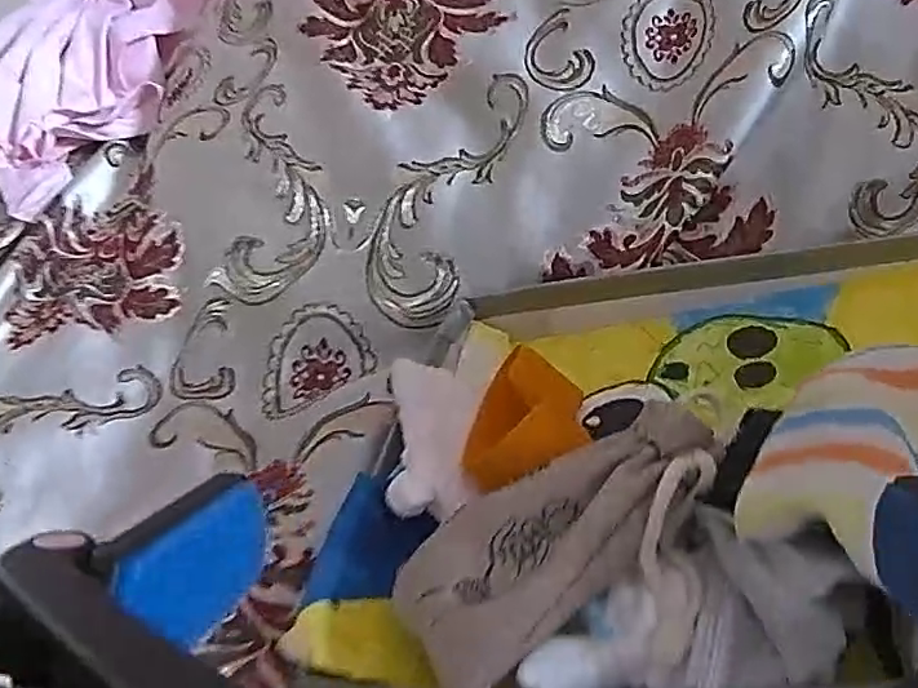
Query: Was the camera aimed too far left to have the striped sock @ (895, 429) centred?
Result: Yes.
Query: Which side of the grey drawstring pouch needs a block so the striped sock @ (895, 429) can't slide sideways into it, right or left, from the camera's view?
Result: Right.
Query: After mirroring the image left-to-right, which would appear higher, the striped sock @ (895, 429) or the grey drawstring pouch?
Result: The striped sock.
